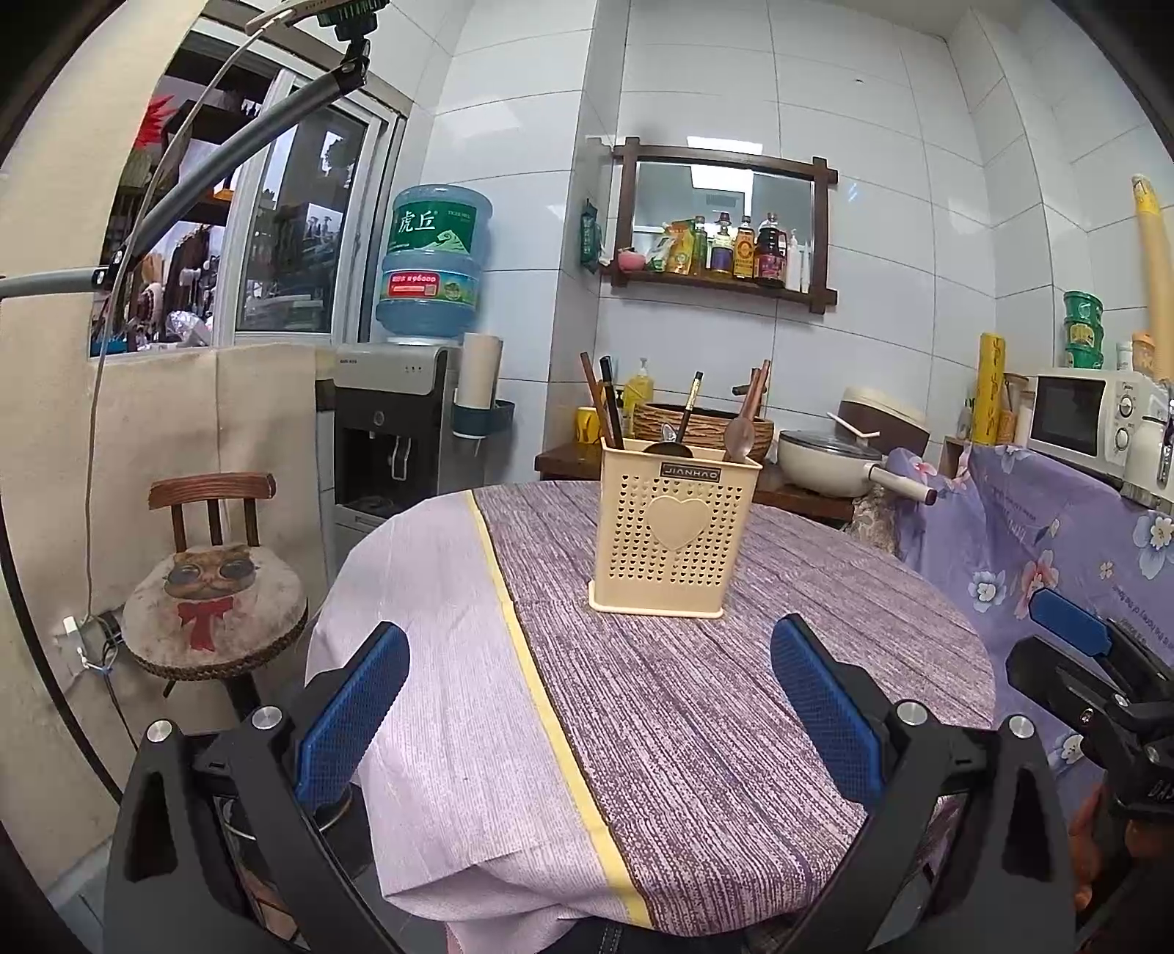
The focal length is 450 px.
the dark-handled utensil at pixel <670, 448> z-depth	37.5 centimetres
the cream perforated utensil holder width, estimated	13.0 centimetres
